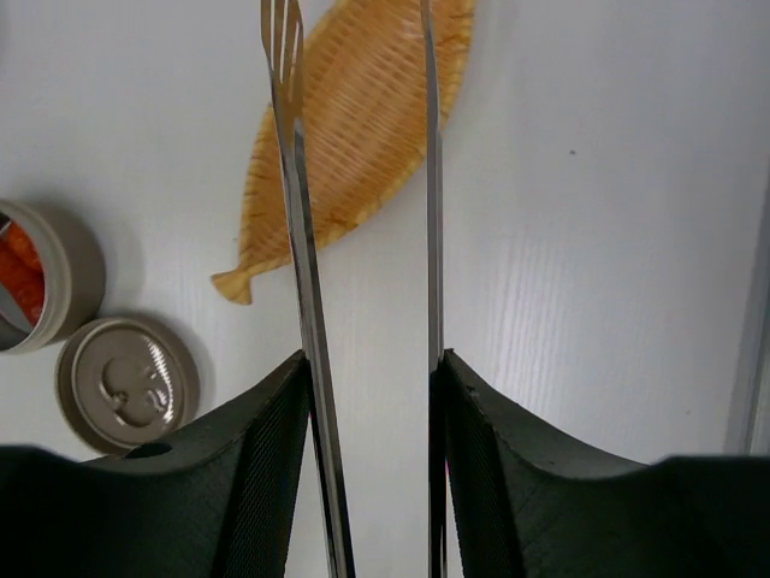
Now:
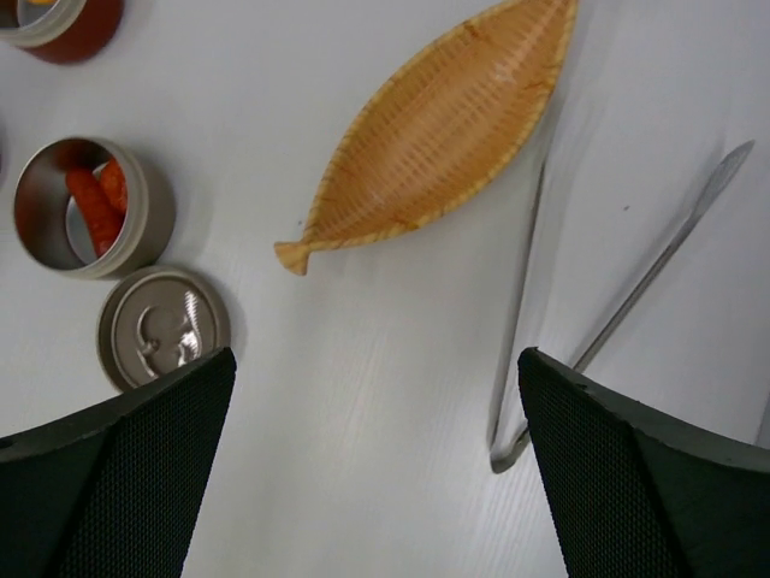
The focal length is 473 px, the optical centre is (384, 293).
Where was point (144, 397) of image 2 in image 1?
on the gripper
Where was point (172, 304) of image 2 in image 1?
[127, 352]
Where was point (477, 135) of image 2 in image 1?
[399, 106]
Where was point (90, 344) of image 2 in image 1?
[55, 413]
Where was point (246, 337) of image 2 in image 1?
[213, 370]
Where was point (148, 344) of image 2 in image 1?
[115, 398]
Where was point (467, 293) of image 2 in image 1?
[426, 277]
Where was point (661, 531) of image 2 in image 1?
on the gripper
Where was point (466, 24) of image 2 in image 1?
out of view
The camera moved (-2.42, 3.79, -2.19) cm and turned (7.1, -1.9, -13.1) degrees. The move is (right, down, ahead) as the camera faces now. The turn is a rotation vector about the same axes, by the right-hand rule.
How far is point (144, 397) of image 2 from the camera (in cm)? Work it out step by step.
In image 1: it moves with the camera, so can't triangulate
Estimated depth ≈ 10.0 cm
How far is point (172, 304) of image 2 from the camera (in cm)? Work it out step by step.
In image 1: (127, 352)
Lens distortion: small
Corrected for the turn = (127, 352) rotated by (-7.1, 1.9, 13.1) degrees = (130, 352)
Parallax in y = 352 - 304 = 48 px
Pixels from centre = 352 - 293 = 59 px
Depth = (focal length · move down - pixels from centre · move ahead) / parallax = (473 · 3.79 - 59 · (-2.19)) / 48 = (1792.67 - (-129.21)) / 48 = 1921.88 / 48 = 40.0 cm
